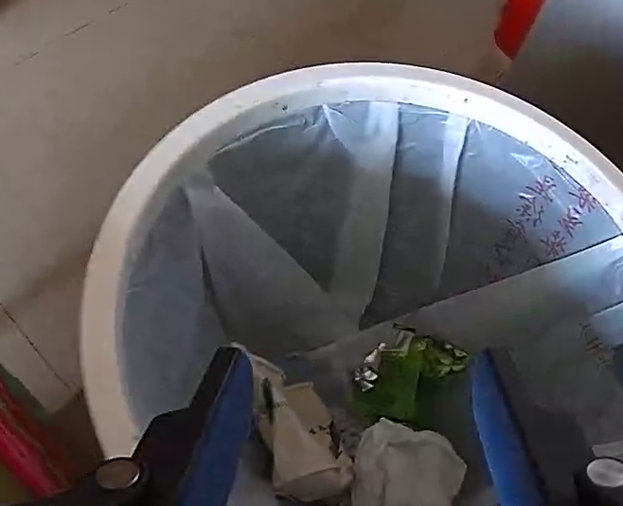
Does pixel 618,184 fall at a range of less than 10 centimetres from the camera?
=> no
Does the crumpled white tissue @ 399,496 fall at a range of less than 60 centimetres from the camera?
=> yes
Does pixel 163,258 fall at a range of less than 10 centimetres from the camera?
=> no
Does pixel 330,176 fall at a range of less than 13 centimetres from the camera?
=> no
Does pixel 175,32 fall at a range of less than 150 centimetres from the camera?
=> yes
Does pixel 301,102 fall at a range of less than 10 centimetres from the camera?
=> no
